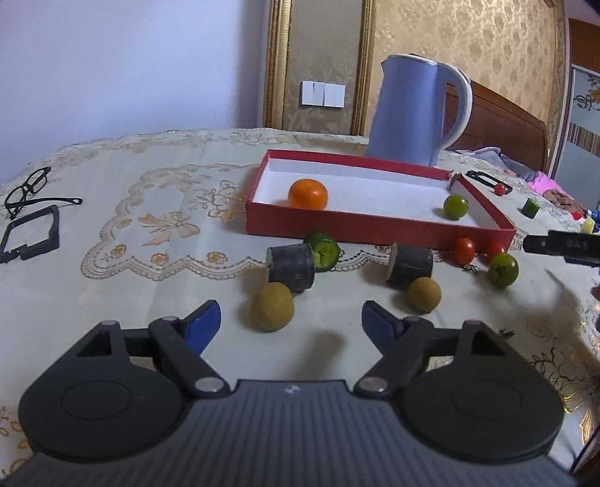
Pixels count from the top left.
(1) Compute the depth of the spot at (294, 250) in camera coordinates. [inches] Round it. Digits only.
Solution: 8
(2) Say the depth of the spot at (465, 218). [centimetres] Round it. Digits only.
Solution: 34
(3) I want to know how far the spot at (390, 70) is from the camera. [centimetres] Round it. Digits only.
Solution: 44
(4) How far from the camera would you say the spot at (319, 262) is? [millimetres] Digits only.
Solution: 226
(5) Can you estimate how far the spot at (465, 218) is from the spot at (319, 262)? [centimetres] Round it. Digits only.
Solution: 26
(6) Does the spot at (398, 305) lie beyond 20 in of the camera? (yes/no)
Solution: no
